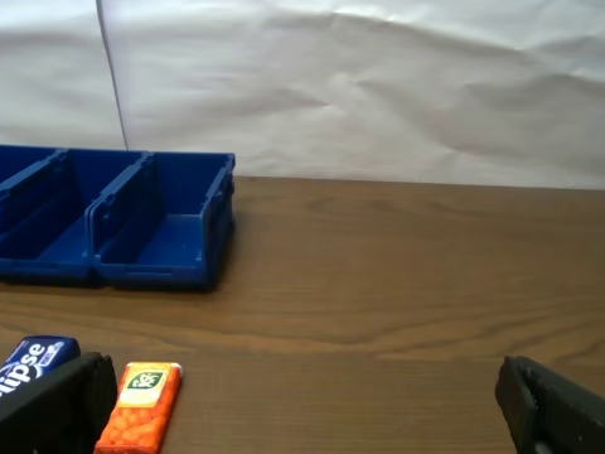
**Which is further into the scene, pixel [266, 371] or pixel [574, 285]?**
Pixel [574, 285]

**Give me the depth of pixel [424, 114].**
546 mm

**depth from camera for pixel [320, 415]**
272 mm

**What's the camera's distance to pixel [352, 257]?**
437 mm

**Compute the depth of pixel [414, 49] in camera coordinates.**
507 mm

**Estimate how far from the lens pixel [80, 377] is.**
83 mm

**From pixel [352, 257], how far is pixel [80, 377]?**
368 mm

